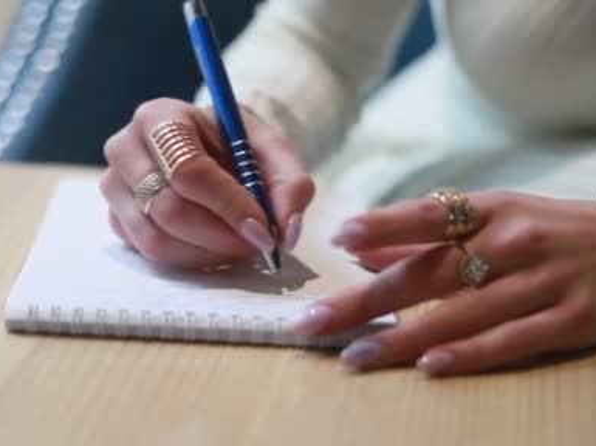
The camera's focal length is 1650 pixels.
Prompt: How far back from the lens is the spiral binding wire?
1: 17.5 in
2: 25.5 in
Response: 2

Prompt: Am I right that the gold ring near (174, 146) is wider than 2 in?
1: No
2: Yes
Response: 1

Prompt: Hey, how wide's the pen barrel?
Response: 0.3 in

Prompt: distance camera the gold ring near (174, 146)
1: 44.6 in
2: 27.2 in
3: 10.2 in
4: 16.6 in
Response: 2

